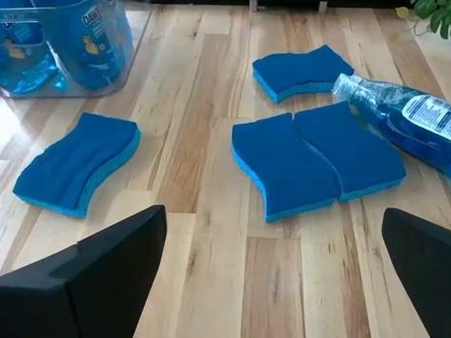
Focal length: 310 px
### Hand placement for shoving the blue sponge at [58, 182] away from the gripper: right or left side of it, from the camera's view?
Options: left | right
right

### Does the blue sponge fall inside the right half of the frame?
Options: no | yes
no

